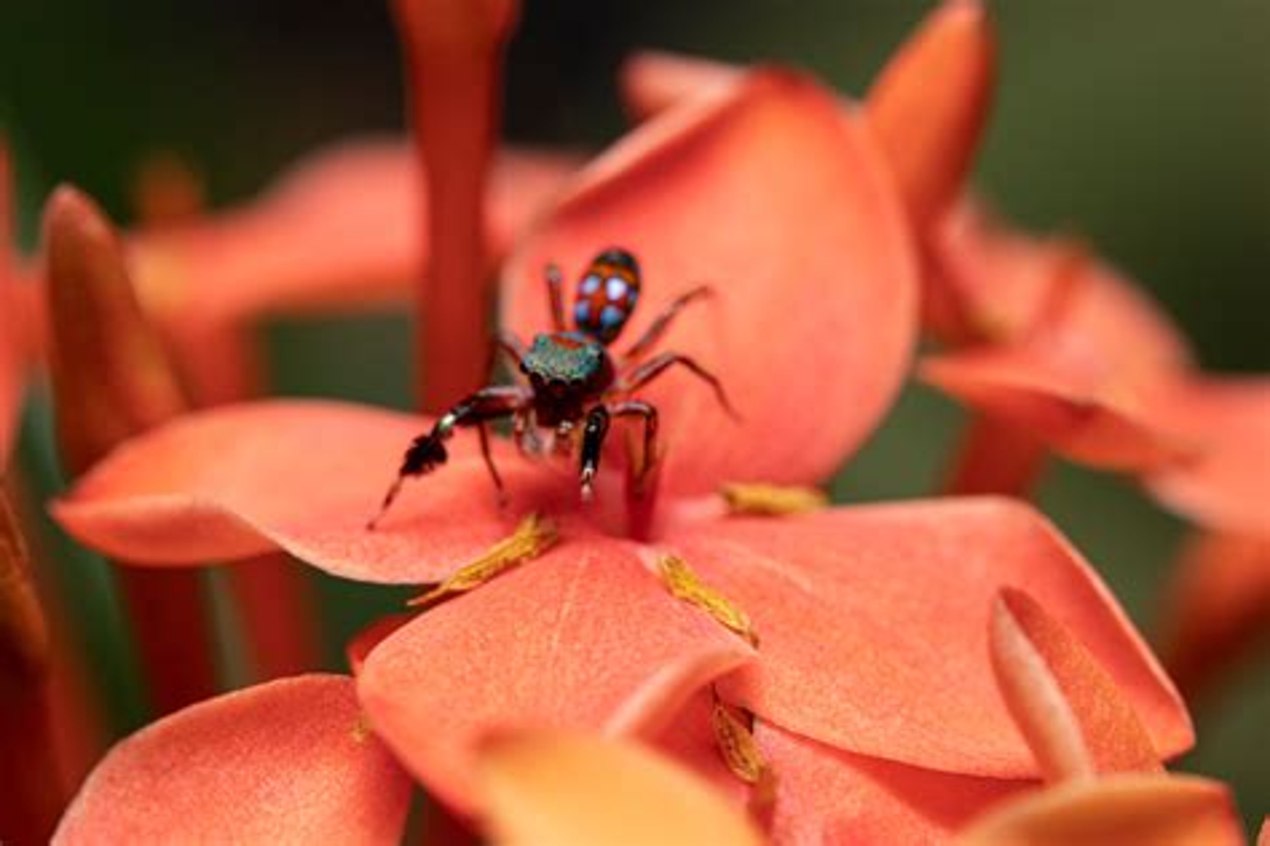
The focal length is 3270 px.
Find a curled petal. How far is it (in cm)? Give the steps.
Position in the image: (301, 493)
Opposite edges: (54, 504), (574, 499)
Size in the image = sqrt((574 - 54)^2 + (504 - 499)^2) = 520 px
Actual size: about 1.1 cm
Depth = focal length * actual size / size in the image = 3270 * 1.1 / 520 = 6.9 cm
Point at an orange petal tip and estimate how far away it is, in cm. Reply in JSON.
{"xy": [1062, 697], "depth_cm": 5.8}
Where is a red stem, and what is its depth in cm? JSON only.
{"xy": [995, 459], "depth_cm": 8.4}
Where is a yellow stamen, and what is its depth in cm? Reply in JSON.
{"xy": [497, 560], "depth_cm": 6.6}
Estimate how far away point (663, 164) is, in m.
0.07
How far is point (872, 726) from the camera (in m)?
0.06
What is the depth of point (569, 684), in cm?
6.1
